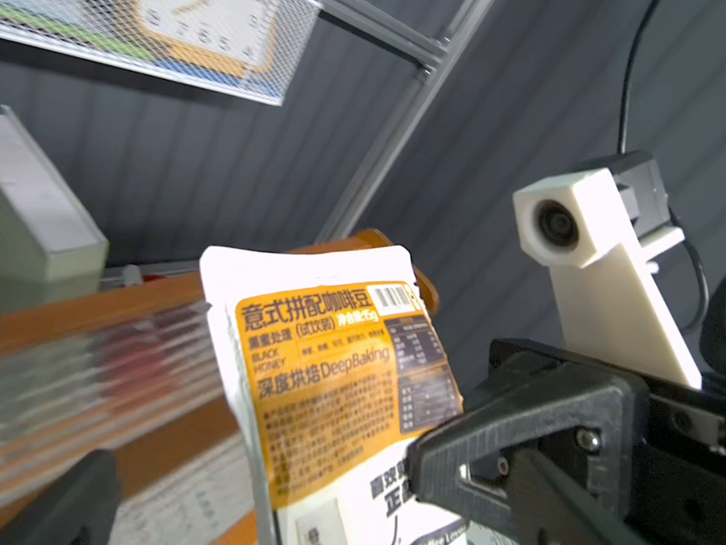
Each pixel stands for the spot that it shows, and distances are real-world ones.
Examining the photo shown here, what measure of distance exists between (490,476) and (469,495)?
0.050 ft

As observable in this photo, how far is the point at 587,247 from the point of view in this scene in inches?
6.31

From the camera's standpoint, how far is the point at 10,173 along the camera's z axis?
0.875 ft

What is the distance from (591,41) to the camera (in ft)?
1.952

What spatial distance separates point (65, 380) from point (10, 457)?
0.034m

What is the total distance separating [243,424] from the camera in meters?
0.111

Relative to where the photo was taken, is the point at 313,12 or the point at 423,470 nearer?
the point at 423,470

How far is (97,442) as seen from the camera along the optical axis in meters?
0.177

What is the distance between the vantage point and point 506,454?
16.2 cm

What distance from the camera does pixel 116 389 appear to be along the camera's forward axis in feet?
0.632

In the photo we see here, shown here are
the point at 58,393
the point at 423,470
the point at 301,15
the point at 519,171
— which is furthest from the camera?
the point at 519,171

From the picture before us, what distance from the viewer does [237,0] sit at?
0.358 m

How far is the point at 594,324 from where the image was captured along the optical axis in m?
0.188

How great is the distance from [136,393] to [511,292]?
2.049ft

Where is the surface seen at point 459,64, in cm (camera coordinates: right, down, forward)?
(16.2, -33.4, 70.9)

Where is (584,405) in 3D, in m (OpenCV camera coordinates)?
(0.075, 0.042, 0.160)

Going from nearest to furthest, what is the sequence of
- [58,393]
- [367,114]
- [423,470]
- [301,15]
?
[423,470]
[58,393]
[301,15]
[367,114]

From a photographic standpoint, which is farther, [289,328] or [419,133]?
[419,133]

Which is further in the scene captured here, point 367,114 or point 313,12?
point 367,114

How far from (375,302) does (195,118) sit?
1.551 ft

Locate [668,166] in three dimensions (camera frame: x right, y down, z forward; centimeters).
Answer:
(37.8, -12.7, 56.5)

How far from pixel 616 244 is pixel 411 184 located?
2.158ft

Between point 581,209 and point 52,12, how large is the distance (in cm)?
35.6
